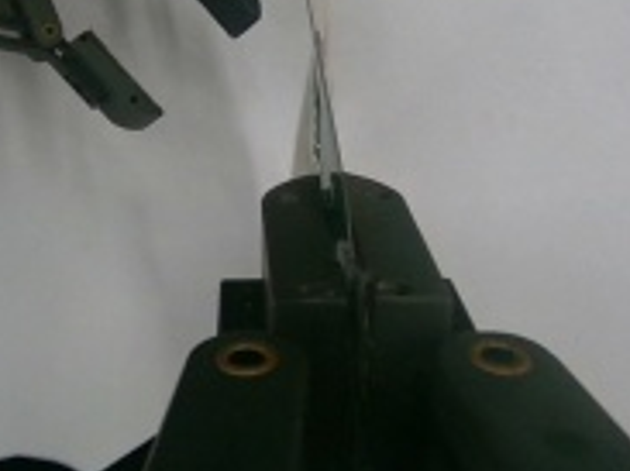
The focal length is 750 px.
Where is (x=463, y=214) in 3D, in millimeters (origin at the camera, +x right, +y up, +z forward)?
(61, 9, 319)

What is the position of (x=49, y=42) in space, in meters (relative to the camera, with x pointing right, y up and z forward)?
(-0.089, 0.065, 0.242)

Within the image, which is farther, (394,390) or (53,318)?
(53,318)

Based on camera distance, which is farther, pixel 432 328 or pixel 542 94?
pixel 542 94

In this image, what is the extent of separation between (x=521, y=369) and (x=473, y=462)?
0.013m

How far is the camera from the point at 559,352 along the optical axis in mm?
298

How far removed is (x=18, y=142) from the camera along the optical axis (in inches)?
13.04

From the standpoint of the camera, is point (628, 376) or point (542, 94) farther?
point (542, 94)

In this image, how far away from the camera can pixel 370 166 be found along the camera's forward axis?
1.072 ft

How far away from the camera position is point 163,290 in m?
0.307

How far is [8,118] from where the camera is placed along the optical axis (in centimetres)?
33.6

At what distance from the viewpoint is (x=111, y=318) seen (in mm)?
303

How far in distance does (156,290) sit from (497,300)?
0.138 metres

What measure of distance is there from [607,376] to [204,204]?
0.174m

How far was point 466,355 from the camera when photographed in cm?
7.4

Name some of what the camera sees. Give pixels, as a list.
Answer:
- pouch (315, 108)

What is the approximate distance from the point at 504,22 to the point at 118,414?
0.807ft

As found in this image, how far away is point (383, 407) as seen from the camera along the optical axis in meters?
0.081
